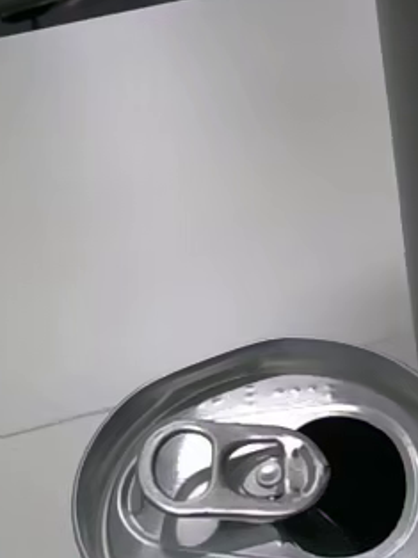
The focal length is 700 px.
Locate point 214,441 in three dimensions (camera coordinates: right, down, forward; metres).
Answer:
(0.001, 0.023, 0.095)

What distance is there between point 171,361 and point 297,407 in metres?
0.18

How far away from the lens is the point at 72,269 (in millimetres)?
353

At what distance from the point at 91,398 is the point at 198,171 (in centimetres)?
19.5

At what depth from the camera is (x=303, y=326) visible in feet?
0.93

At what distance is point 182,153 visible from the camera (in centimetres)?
44.9

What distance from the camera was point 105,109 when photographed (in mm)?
541

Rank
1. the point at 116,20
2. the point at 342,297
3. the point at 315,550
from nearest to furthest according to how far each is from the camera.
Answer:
the point at 315,550 → the point at 342,297 → the point at 116,20

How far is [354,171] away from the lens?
1.282 ft

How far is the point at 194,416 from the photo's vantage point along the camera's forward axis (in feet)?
0.33

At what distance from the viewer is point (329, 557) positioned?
78mm

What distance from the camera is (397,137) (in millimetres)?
139

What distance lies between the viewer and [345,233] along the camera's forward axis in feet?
1.11

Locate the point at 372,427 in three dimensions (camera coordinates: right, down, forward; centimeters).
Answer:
(2.2, 2.0, 9.3)

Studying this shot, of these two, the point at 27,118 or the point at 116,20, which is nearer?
the point at 27,118

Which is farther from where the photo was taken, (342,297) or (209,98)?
(209,98)

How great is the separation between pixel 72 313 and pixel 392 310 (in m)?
0.14

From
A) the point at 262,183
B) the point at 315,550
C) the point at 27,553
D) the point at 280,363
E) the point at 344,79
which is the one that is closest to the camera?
the point at 315,550

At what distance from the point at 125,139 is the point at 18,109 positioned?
136 mm

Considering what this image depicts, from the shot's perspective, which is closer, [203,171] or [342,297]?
[342,297]

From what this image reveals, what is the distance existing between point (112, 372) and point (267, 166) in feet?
0.60

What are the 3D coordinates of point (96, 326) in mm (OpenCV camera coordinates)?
(-49, 21, 309)

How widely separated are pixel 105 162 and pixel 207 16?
32.5 centimetres
